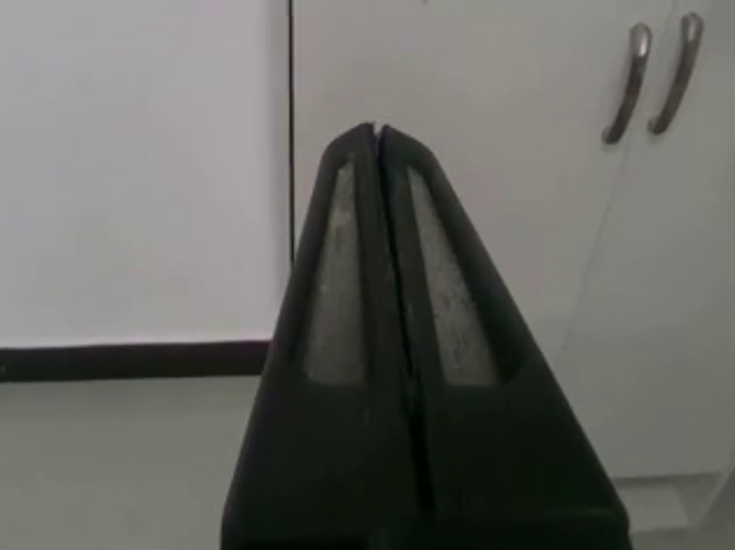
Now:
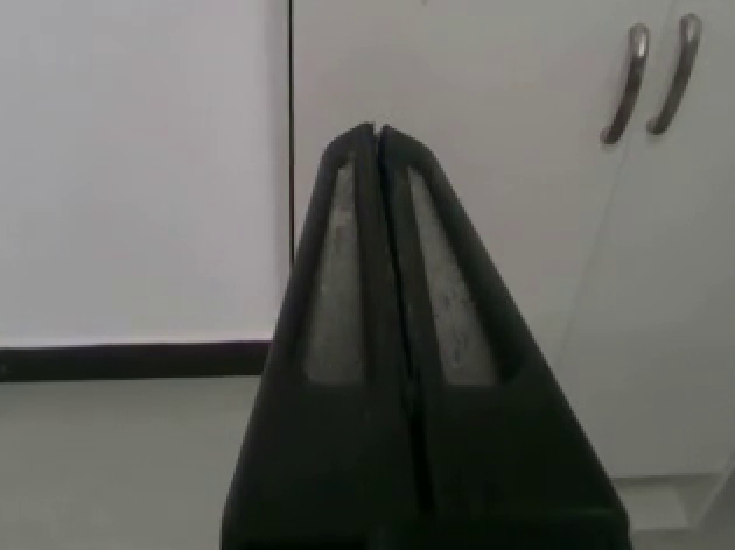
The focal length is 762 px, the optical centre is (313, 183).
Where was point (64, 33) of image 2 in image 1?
[63, 33]
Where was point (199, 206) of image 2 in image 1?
[199, 206]
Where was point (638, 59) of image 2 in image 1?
[639, 59]
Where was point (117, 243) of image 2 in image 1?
[117, 243]
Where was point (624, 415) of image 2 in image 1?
[624, 415]
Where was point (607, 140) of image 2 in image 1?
[609, 141]
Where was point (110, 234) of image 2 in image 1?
[110, 234]
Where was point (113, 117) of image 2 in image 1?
[112, 117]
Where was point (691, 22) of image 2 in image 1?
[693, 21]
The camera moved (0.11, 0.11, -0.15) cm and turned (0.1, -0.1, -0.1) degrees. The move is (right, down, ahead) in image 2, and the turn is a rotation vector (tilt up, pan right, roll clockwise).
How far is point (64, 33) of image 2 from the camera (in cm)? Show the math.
Same point in image 1: (63, 33)
Lens distortion: small
Corrected for the turn = (63, 33) rotated by (-0.1, 0.1, 0.1) degrees = (65, 34)
Shift in x = 65 − 64 = 1 px, too small to triangulate
Depth by eye ≈ 87.5 cm
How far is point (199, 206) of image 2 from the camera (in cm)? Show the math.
Same point in image 1: (199, 206)
Lens distortion: small
Corrected for the turn = (199, 206) rotated by (-0.1, 0.1, 0.1) degrees = (200, 207)
Shift in x = 200 − 199 = 1 px, too small to triangulate
Depth by eye ≈ 104.2 cm
